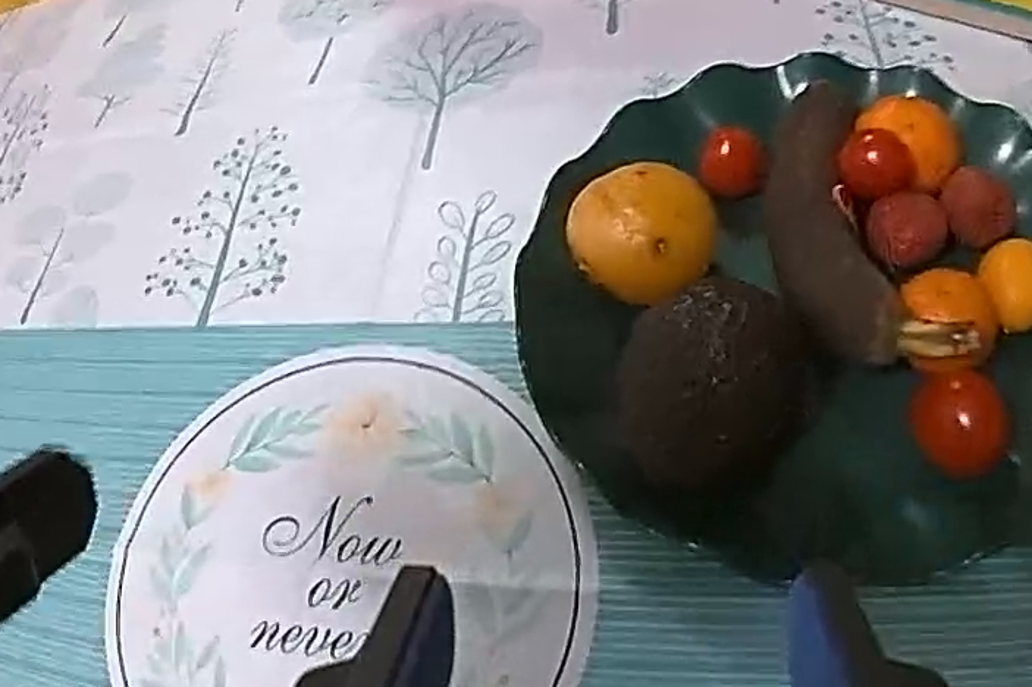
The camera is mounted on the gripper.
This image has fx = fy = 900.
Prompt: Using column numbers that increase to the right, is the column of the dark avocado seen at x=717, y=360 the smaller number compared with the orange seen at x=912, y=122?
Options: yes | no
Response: yes

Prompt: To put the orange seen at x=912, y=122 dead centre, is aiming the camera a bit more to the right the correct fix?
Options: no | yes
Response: yes

